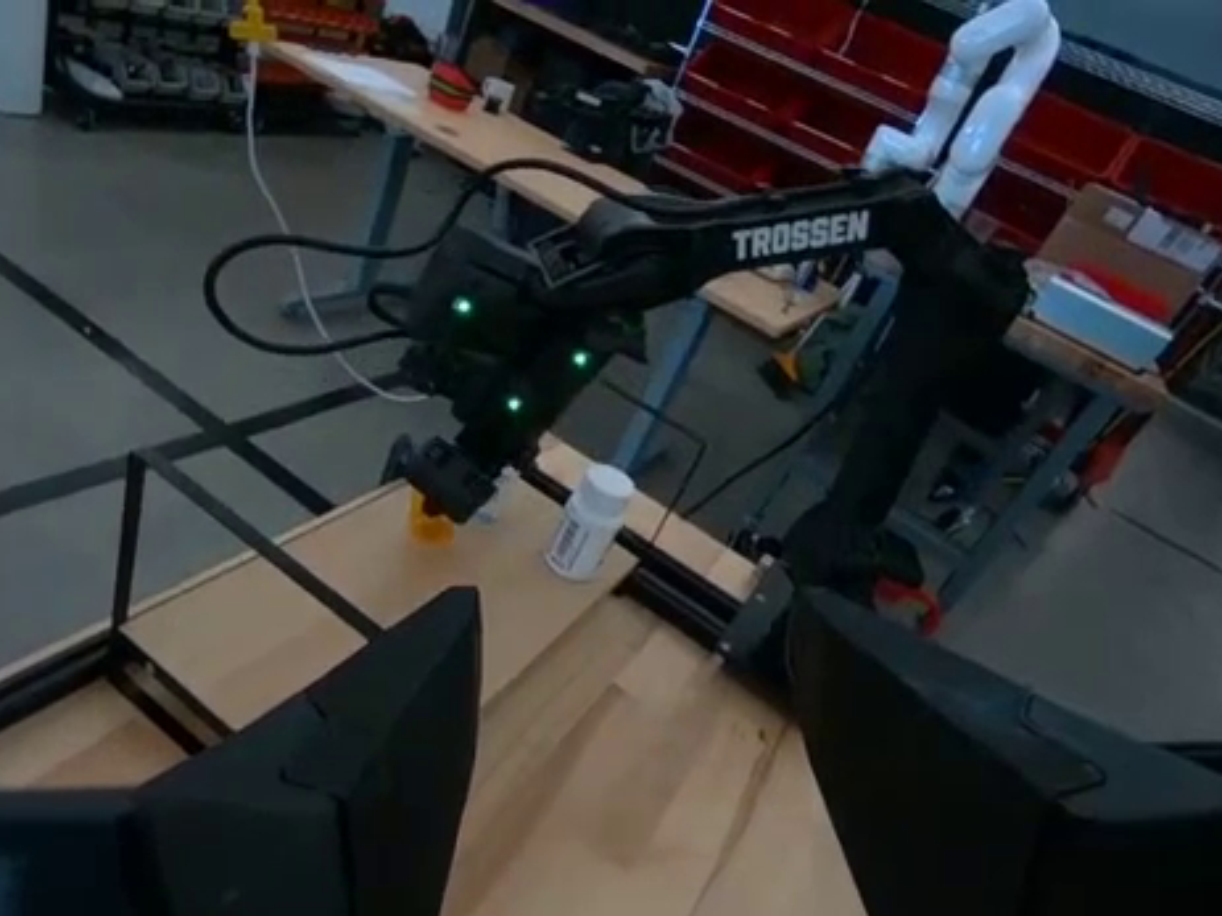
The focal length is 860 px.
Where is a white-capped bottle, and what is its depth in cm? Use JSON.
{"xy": [597, 505], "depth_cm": 70.4}
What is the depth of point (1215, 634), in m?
3.465
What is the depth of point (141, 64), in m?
3.814
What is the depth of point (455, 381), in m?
0.587
